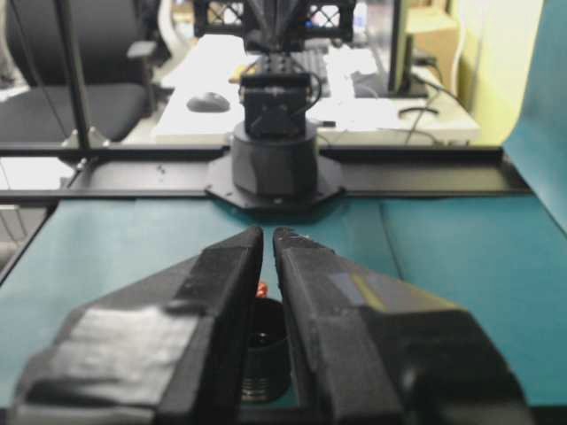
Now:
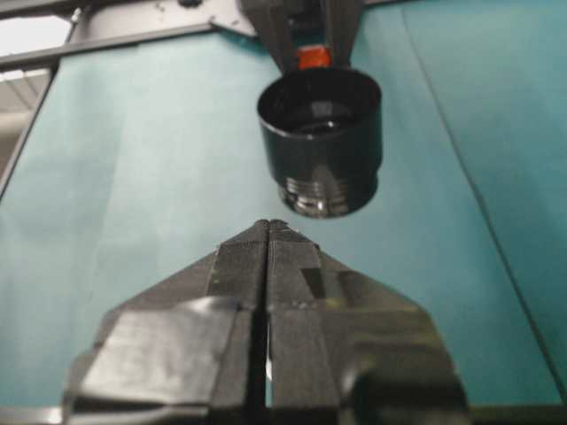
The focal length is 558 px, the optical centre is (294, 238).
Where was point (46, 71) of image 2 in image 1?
[42, 209]
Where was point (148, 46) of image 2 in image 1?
[145, 202]
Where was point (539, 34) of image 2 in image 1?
[500, 242]
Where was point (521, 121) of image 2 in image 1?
[483, 317]
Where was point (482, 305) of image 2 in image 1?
out of view
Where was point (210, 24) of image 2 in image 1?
[206, 192]
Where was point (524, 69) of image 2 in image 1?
[487, 270]
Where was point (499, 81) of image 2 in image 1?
[464, 278]
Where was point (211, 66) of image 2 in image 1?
[201, 229]
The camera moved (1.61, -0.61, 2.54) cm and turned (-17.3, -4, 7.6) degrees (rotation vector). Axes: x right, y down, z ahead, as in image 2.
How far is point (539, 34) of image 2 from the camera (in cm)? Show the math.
In image 1: (500, 242)
Lens distortion: small
With the camera's turn undone = (500, 242) rotated by (17.3, 4, -7.6) degrees = (545, 33)
Disparity in x = 545 − 539 = 6 px, too small to triangulate
Depth ≈ 65.1 cm
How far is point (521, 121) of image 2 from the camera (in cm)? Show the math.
In image 1: (483, 317)
Lens distortion: small
With the camera's turn undone = (483, 317) rotated by (17.3, 4, -7.6) degrees = (528, 118)
Disparity in x = 528 − 521 = 7 px, too small to triangulate
Depth ≈ 54.3 cm
